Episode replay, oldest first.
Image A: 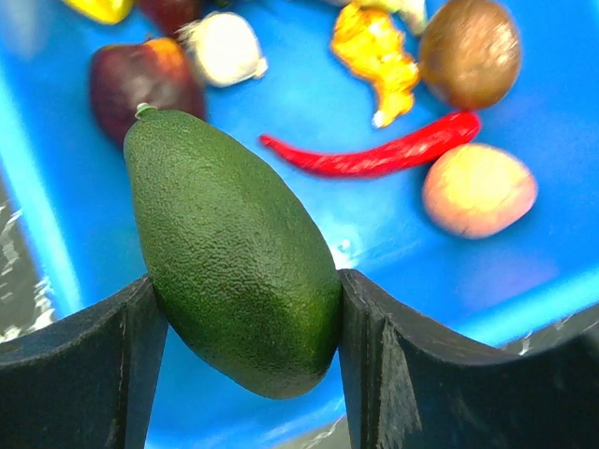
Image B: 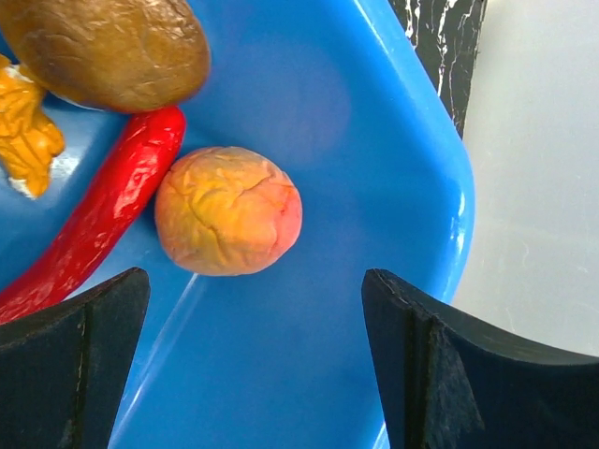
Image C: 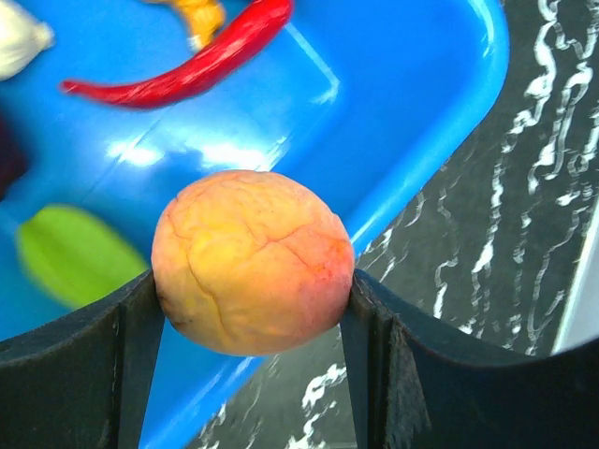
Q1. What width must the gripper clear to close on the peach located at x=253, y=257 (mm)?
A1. 62

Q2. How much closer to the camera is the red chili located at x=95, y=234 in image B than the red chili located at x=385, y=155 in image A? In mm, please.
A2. 121

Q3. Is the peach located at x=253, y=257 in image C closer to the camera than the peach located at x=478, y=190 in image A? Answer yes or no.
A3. Yes.

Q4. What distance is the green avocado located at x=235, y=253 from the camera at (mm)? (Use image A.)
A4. 110

